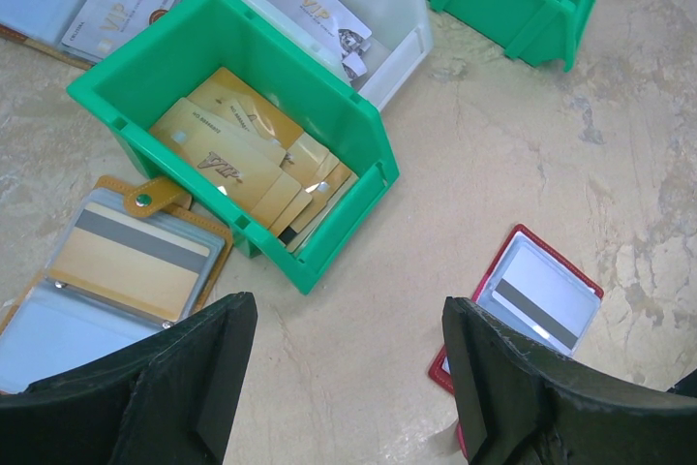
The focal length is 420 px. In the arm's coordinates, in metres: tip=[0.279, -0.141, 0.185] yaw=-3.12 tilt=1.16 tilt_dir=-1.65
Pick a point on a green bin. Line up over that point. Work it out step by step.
Green bin: pixel (211, 34)
Going straight down, the gripper lands at: (304, 337)
Offset right in the image ≈ -0.082 m
Offset up in the image ≈ 0.204 m
Image right, in the arm's axes = (cos(yaw), sin(yaw)) = (cos(-3.12), sin(-3.12)) = (-1.000, -0.022)
Image up, in the arm's axes = (-sin(yaw), cos(yaw)) = (0.022, -1.000)
Move = offset right × image right + offset up × image up = -0.082 × (-1.000, -0.022) + 0.204 × (0.022, -1.000) = (0.086, -0.202) m
New position = tip + move = (0.279, -0.141) + (0.086, -0.202) = (0.365, -0.343) m
Length of the move = √(0.086² + (-0.202)²) = 0.220 m
Lined up already (within 0.02 m)? 0.220 ≥ 0.02, so no
